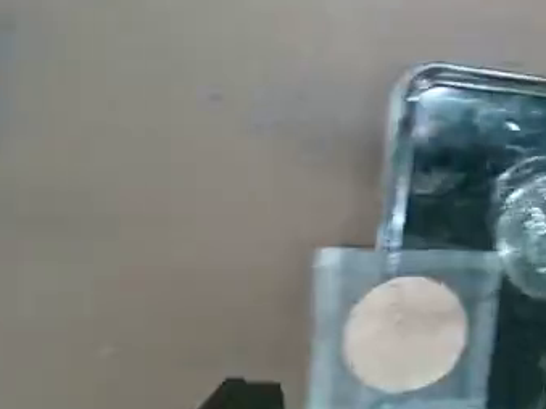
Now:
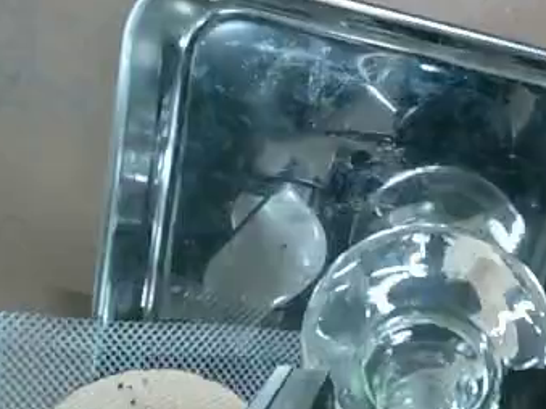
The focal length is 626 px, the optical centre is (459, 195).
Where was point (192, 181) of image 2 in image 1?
[418, 173]
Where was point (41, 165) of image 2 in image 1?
[336, 174]
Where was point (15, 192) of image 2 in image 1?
[323, 191]
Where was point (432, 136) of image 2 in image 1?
[543, 135]
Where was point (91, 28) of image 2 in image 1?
[362, 100]
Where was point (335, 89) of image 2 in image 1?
[491, 117]
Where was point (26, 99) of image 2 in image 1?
[329, 140]
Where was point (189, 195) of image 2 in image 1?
[417, 181]
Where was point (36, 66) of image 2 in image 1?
[334, 123]
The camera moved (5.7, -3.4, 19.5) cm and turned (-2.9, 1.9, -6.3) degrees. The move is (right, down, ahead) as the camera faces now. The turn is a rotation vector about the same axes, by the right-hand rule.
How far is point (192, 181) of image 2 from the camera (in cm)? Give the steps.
Match in image 1: (418, 173)
Lens distortion: small
With the camera's turn undone = (418, 173) rotated by (2.9, -1.9, 6.3) degrees = (401, 136)
Shift in x = 401 - 192 = 209 px
Pixels from centre = 401 - 459 = -58 px
Depth = (focal length * move right - pixels from centre * move ahead) / shift = (626 * 5.7 - (-58) * 19.5) / 209 = (3568.2 - (-1131)) / 209 = 4699.2 / 209 = 22.5 cm
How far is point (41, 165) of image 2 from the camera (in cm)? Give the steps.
Match in image 1: (336, 174)
Lens distortion: small
With the camera's turn undone = (336, 174) rotated by (2.9, -1.9, 6.3) degrees = (319, 127)
Shift in x = 319 - 41 = 278 px
Pixels from centre = 319 - 459 = -140 px
Depth = (focal length * move right - pixels from centre * move ahead) / shift = (626 * 5.7 - (-140) * 19.5) / 278 = (3568.2 - (-2730)) / 278 = 6298.2 / 278 = 22.7 cm
